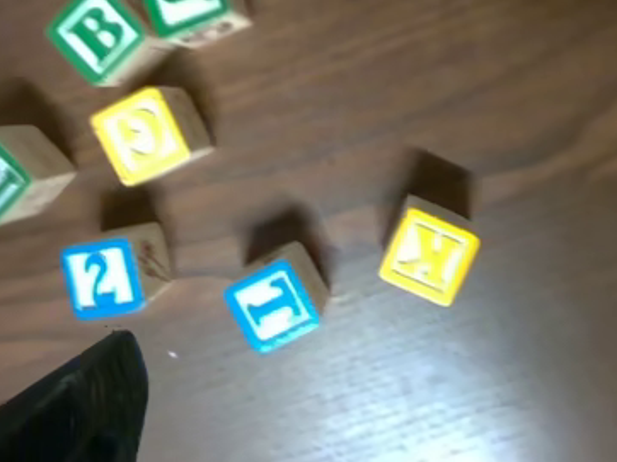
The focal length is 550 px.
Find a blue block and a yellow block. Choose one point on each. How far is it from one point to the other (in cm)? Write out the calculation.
Blue block: pixel (275, 297), depth ≈ 21.7 cm
Yellow block: pixel (149, 133), depth ≈ 21.2 cm
Difference across the image ≈ 8.0 cm
Depth difference = 21.7 - 21.2 = 0.5 cm
Total distance = sqrt(difference across the image^2 + depth difference^2) = sqrt(8.0^2 + 0.5^2) = 8.0 cm
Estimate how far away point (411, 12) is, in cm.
23.3
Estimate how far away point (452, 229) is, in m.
0.210
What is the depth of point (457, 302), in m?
0.245
